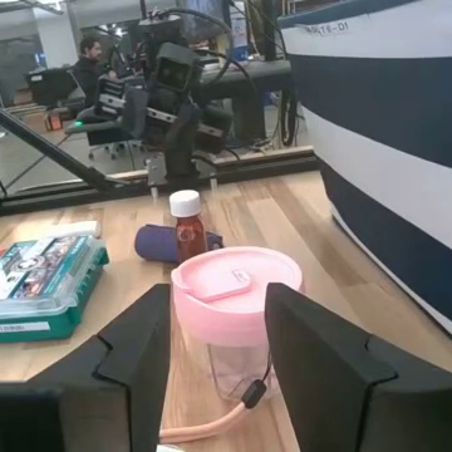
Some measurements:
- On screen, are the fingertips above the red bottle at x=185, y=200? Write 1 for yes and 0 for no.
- 0.
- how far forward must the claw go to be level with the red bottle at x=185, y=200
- 28 cm.
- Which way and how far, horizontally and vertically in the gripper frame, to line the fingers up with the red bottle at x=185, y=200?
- Left by 1 cm, down by 6 cm.
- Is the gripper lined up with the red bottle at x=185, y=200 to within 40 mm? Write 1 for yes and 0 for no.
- 0
